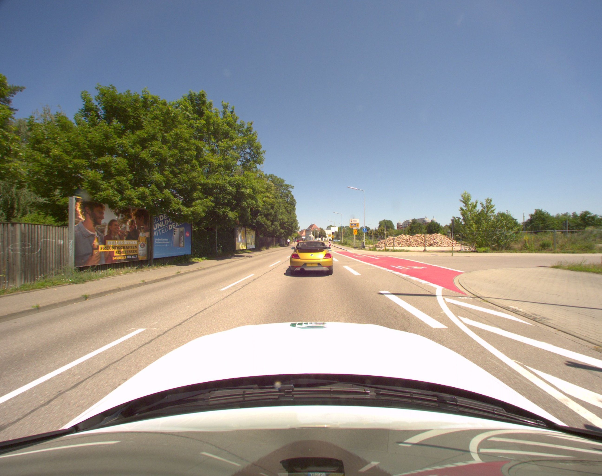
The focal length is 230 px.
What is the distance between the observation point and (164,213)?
11303mm

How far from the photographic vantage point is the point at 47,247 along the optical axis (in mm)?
7649

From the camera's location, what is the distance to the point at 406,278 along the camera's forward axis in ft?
28.5

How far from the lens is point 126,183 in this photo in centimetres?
980

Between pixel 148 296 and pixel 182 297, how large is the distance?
1.22 meters

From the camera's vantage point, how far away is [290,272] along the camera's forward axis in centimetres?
1047

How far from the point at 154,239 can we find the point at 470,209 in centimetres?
2800

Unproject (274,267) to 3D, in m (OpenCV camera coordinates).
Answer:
(-1.69, 1.72, 12.55)

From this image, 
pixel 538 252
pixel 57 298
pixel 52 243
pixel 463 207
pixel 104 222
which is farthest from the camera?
pixel 463 207

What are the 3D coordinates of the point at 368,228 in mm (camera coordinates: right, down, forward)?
(8866, -1090, 31319)

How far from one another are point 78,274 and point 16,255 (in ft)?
5.73

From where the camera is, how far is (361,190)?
104 ft

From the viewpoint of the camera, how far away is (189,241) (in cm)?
1555

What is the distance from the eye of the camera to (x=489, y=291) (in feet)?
21.2

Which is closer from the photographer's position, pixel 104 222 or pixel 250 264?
pixel 104 222

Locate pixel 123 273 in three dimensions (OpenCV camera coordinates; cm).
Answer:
(-831, 165, 1030)

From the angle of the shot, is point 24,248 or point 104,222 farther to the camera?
point 104,222

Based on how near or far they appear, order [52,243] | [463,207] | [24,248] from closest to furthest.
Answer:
[24,248] → [52,243] → [463,207]

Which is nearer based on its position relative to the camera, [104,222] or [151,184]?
[104,222]

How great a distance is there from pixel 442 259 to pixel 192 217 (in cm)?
1677

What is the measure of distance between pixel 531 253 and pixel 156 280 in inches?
1125

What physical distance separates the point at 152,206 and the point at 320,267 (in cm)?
836

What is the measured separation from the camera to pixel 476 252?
22.8m
